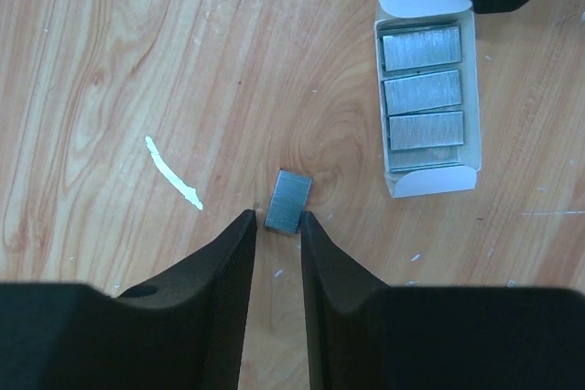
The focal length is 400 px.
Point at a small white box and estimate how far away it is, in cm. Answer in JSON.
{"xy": [417, 10], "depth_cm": 12.6}
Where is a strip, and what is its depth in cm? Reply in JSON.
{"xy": [187, 190], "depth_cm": 15.2}
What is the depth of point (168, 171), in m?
0.151
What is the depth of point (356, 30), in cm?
14.1
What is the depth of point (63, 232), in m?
0.155
